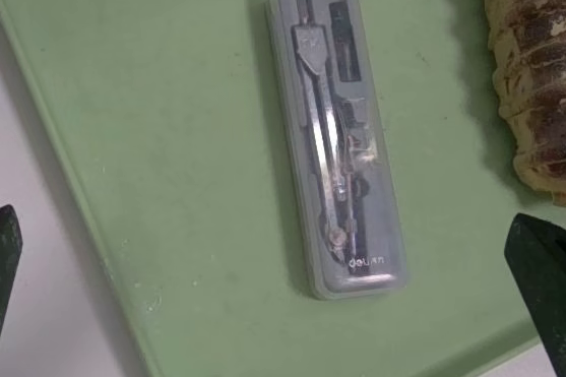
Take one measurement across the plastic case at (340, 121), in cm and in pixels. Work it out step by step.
Real size ≈ 3.7 cm
Opposite edges: (286, 130), (378, 115)
Size in pixels = √((378 - 286)² + (130 - 115)²) = 93 px
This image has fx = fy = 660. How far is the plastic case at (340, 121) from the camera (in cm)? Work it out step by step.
Distance = focal length · real size / size in pixels = 660 · 3.7 / 93 = 26.3 cm
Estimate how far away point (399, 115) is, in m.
0.267
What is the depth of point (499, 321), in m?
0.260
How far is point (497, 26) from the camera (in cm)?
26.8
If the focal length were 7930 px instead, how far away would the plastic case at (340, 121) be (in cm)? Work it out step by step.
Distance = focal length · real size / size in pixels = 7930 · 3.7 / 93 = 315.5 cm
